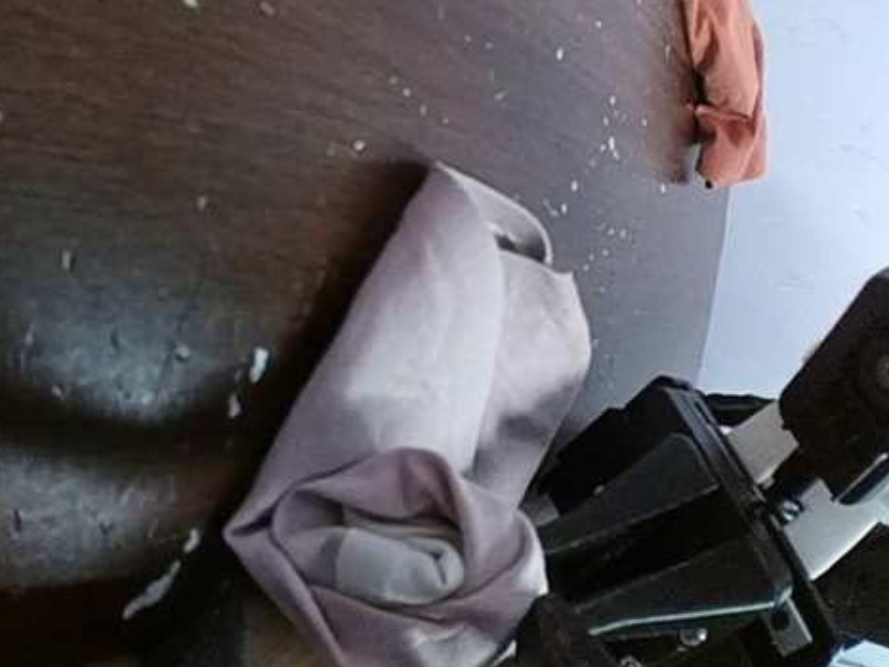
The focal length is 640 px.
Input: To line the tool tip up with the cloth at (380,526), do you move up or down in the image?
Output: Up.
